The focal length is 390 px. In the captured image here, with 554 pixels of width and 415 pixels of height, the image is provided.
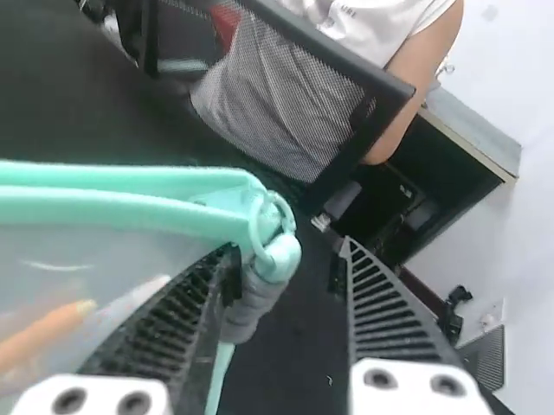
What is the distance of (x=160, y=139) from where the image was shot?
0.451 m

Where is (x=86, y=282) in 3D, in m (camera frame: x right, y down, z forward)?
(-0.060, 0.022, 0.118)

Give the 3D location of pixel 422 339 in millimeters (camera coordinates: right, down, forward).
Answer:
(35, 33, 99)

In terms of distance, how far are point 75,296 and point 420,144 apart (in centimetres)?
140.4

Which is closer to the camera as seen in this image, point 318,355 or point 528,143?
point 318,355

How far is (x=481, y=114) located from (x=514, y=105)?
0.377 ft

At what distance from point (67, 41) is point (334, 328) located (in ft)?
1.543

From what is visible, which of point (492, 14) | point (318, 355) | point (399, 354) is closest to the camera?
point (399, 354)

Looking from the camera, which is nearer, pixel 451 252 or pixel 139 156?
pixel 139 156

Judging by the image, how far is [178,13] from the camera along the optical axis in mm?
594

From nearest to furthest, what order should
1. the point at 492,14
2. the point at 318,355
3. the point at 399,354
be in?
the point at 399,354 → the point at 318,355 → the point at 492,14

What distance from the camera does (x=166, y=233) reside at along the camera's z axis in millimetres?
122

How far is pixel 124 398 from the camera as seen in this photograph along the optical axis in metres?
0.071

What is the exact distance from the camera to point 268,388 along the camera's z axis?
0.316 metres

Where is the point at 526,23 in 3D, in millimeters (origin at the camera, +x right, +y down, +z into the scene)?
(855, -653, 1379)

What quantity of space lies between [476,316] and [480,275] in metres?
0.199

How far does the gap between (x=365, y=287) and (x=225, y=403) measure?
0.219 m

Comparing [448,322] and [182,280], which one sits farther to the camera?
[448,322]

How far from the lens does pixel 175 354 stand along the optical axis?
8.9 cm

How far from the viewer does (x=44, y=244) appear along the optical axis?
10.7cm

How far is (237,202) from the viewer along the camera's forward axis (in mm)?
134

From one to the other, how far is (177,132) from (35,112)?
14.6cm

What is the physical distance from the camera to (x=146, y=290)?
12.6 cm
